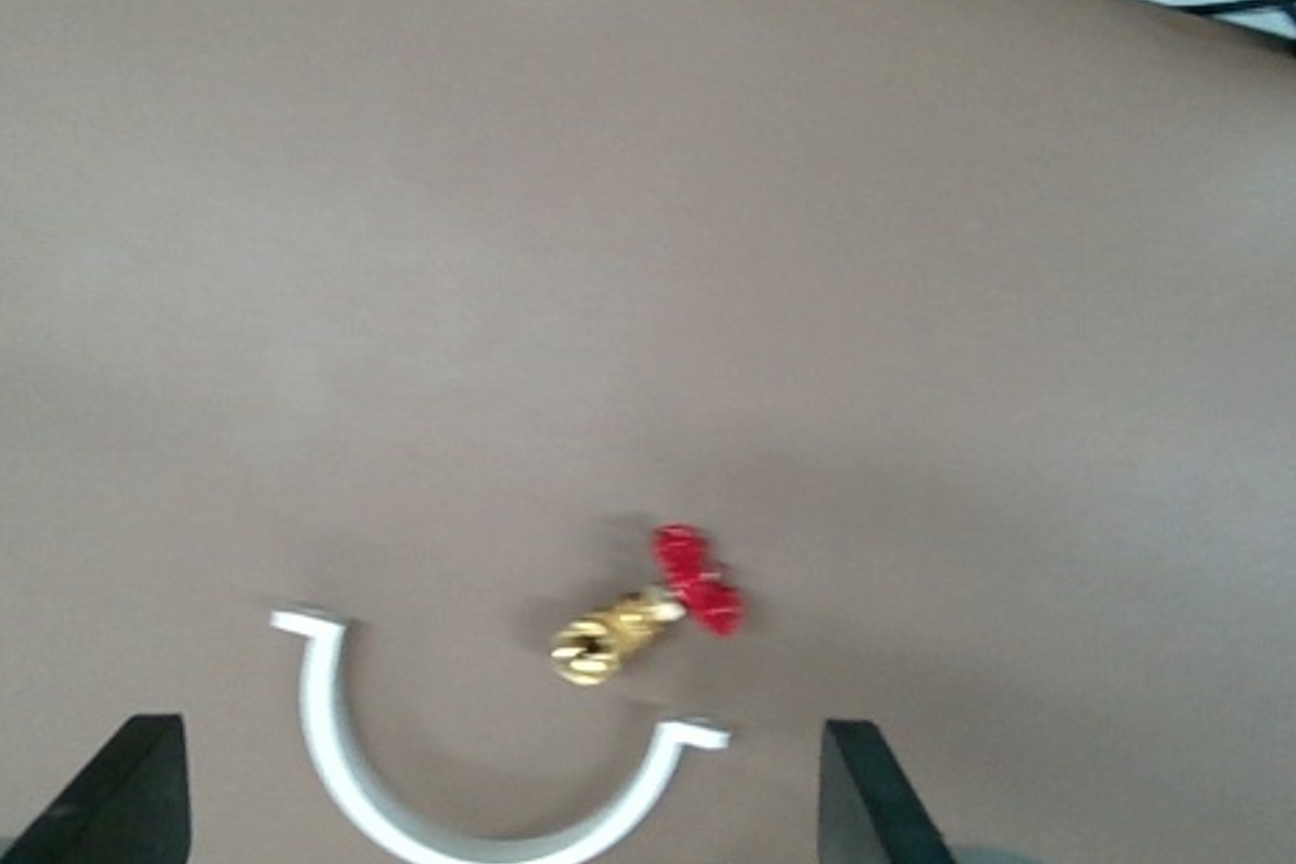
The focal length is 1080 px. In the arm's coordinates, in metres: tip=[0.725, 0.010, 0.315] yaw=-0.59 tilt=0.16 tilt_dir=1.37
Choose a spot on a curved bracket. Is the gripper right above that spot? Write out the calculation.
Curved bracket: at (461, 857)
Where the gripper would land: (595, 553)
Offset right in the image ~ -0.060 m
Offset up in the image ~ -0.128 m
Image right, in the arm's axes = (cos(yaw), sin(yaw)) = (cos(-0.59), sin(-0.59)) = (0.831, -0.556)
Image up, in the arm's axes = (-sin(yaw), cos(yaw)) = (0.556, 0.831)
Move = offset right * image right + offset up * image up = -0.060 * (0.831, -0.556) + (-0.128) * (0.556, 0.831) = (-0.121, -0.073) m
New position = tip + move = (0.725, 0.010) + (-0.121, -0.073) = (0.604, -0.063) m
Length of the move = sqrt((-0.121)**2 + (-0.073)**2) = 0.141 m
Lined up (within 0.02 m)? 0.141 >= 0.02, so no
